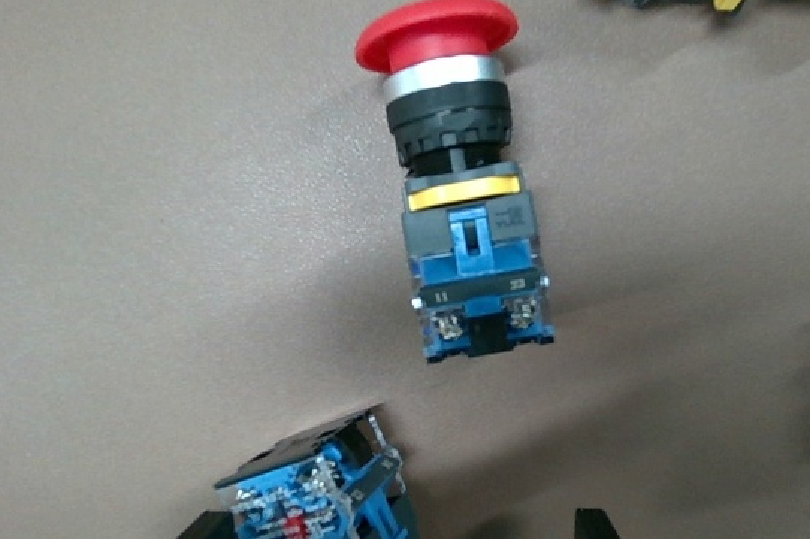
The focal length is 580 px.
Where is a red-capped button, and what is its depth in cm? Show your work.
Position in the image: (416, 33)
Edge pixels: (356, 46), (515, 15)
Apparent span = √((515 - 356)² + (46 - 15)²) = 162 px
Actual span ≈ 3.6 cm
Depth = focal length · actual span / apparent span = 580 · 3.6 / 162 = 12.9 cm
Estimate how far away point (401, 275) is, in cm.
16.2
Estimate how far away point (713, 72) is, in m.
0.154
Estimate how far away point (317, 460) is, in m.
0.133
